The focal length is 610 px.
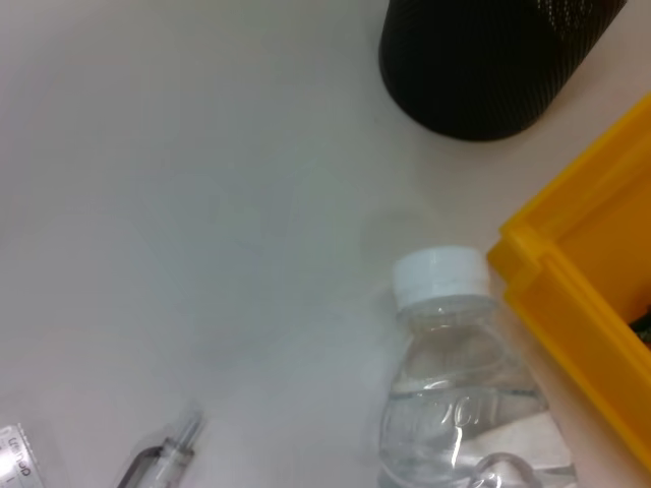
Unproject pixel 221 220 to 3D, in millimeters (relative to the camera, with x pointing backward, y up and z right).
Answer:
(-242, 10, -44)

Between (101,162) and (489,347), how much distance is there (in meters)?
0.164

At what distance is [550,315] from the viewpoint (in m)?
0.196

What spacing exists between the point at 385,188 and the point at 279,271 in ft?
0.184

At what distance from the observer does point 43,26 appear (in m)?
0.263

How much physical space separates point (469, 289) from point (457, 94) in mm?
83

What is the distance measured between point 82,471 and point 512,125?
0.681ft

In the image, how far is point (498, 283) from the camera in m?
0.224

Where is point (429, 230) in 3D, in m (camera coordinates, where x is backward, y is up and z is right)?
(-0.249, 0.006, 0.039)

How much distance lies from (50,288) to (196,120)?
0.087 metres

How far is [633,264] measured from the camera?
249 millimetres

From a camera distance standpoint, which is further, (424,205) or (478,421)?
(424,205)

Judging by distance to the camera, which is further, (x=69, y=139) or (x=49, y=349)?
(x=69, y=139)

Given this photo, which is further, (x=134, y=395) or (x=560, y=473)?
(x=134, y=395)

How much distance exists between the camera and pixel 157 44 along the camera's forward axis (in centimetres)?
26.6

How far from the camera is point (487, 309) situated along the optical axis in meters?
0.202

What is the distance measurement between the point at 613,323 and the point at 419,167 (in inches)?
4.23

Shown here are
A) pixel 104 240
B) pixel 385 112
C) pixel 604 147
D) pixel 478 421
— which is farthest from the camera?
pixel 385 112

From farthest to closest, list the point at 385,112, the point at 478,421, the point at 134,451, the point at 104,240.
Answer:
the point at 385,112
the point at 104,240
the point at 134,451
the point at 478,421

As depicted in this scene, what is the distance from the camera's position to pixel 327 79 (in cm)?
26.8

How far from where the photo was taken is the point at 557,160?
265 mm

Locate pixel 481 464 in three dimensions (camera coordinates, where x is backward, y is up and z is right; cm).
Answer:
(-18.1, -6.4, 4.4)

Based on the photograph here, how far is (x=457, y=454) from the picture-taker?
0.185 m
